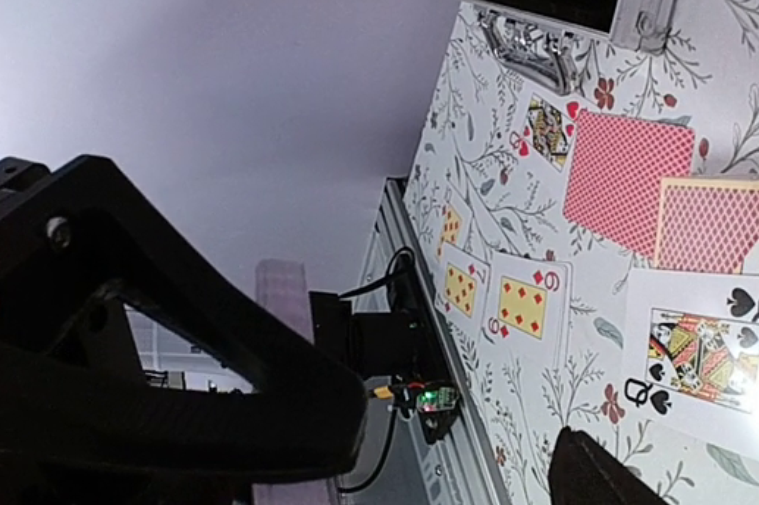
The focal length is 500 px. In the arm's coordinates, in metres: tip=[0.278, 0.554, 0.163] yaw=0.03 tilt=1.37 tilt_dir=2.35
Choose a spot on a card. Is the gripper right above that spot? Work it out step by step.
Card: at (711, 357)
Where the gripper would land: (756, 395)
Error right in the picture: about -0.019 m
Error up in the picture: about 0.017 m
Picture right, in the arm's axes = (cos(yaw), sin(yaw)) = (cos(0.03), sin(0.03)) = (1.000, 0.030)
Picture up, in the arm's axes = (-sin(yaw), cos(yaw)) = (-0.030, 1.000)
Move = error right * picture right + error up * picture up = -0.019 * (1.000, 0.030) + 0.017 * (-0.030, 1.000) = (-0.020, 0.016) m
New position = tip + move = (0.278, 0.554) + (-0.020, 0.016) = (0.258, 0.570) m
Distance to move = sqrt((-0.020)^2 + 0.016^2) = 0.026 m
Lined up (within 0.02 m)? 0.026 >= 0.02, so no
